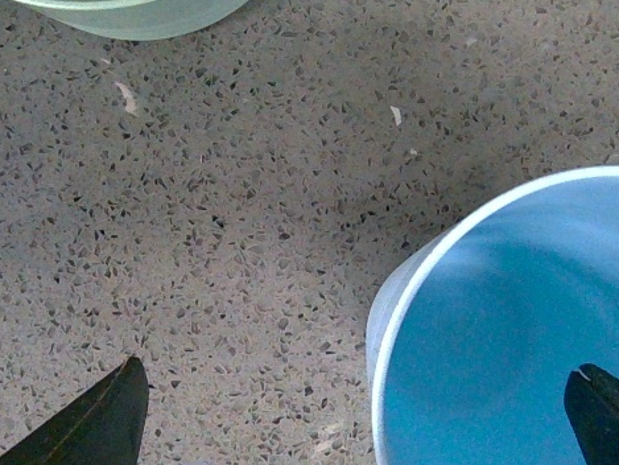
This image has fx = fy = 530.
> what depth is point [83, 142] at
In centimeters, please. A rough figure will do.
17 centimeters
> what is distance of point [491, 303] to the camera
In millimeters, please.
164 millimeters
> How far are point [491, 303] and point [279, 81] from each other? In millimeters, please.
97 millimeters
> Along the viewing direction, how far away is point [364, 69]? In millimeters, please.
173 millimeters
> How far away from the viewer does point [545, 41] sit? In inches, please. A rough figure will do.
7 inches
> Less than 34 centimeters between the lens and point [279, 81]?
yep
